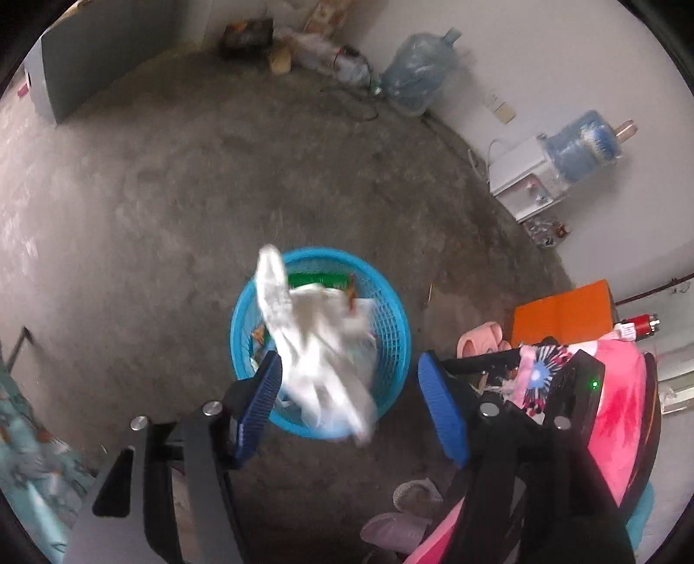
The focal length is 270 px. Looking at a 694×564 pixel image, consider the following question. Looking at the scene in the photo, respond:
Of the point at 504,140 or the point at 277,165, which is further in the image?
the point at 504,140

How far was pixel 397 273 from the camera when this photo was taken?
703 mm

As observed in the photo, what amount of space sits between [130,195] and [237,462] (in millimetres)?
652

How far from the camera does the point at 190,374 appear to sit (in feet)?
1.389

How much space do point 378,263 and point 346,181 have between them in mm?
255

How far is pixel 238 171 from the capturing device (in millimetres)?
569

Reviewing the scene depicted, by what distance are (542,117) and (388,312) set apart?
134.0 cm

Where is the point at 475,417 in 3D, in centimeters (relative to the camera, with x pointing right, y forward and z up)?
(4.3, 7.4, -4.2)

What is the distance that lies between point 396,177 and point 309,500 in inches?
37.12

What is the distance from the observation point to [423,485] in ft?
1.897

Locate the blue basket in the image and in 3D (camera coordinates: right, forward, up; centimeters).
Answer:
[392,329], at (7.1, 40.9, -5.9)

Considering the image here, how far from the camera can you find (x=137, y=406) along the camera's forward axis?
0.353 m

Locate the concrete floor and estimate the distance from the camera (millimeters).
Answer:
[173,195], 482 millimeters

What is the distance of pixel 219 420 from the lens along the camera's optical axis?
0.241 feet

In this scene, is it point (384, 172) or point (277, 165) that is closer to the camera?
point (277, 165)

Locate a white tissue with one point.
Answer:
(312,342)

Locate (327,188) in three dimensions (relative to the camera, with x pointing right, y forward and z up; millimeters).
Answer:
(-53, 671, 275)

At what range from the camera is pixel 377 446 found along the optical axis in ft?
1.832

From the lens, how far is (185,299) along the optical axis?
45.3 centimetres

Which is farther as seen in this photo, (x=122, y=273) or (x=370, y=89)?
(x=370, y=89)
